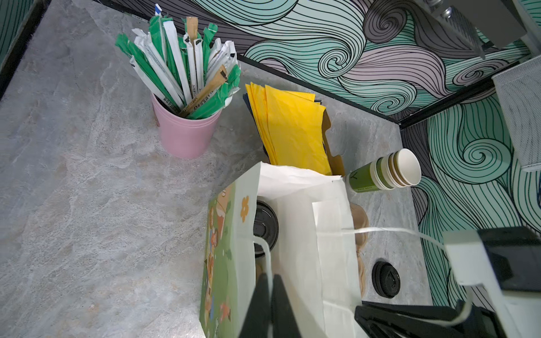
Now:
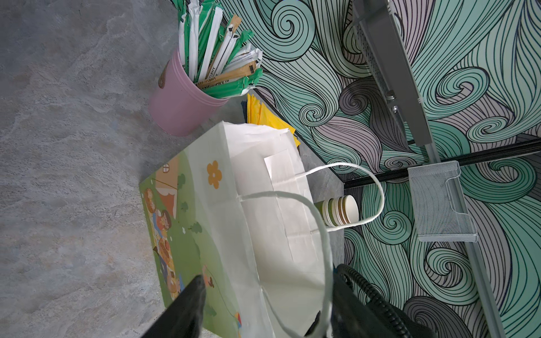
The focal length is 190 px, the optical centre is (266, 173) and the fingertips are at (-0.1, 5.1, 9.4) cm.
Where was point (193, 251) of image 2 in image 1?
[225, 276]
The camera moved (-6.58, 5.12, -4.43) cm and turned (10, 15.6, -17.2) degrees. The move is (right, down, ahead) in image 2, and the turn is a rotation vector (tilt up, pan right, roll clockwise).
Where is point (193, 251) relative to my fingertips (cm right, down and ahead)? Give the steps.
Match in image 1: (225, 276)
Lens distortion: small
Without the rotation = (225, 276) rotated by (-10, -15.6, 17.2) degrees = (113, 311)
Shift in x = 113 − 193 = -80 px
Pixels from centre = 113 − 266 = -153 px
Depth = (focal length × move right − pixels from centre × move ahead) ÷ shift = (190 × (-6.58) − (-153) × (-4.43)) ÷ (-80) = (-1250.2 − 677.79) ÷ (-80) = -1927.99 ÷ (-80) = 24.1 cm
Right of the camera ≈ -9.2 cm
Down from the camera ≈ 9.2 cm
From the fingertips = (right, down, depth) − fingertips = (-9.2, 9.2, 24.1) − (-0.1, 5.1, 9.4) = (-9.1, 4.1, 14.7) cm
Would the fingertips close on that exact spot? no
